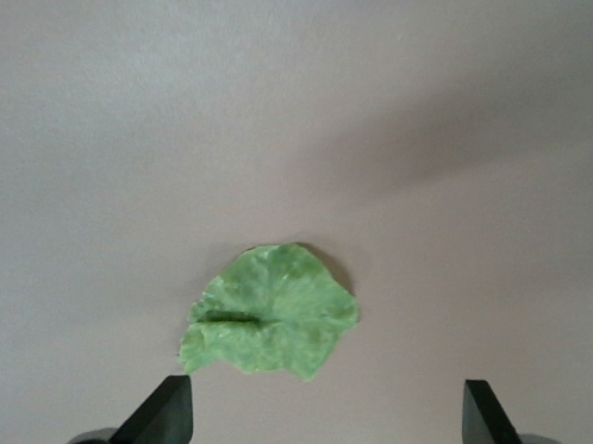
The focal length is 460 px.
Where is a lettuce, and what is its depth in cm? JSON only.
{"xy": [273, 325], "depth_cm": 32.5}
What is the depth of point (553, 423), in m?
0.371
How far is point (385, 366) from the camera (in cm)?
34.7
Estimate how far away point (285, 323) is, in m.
0.325
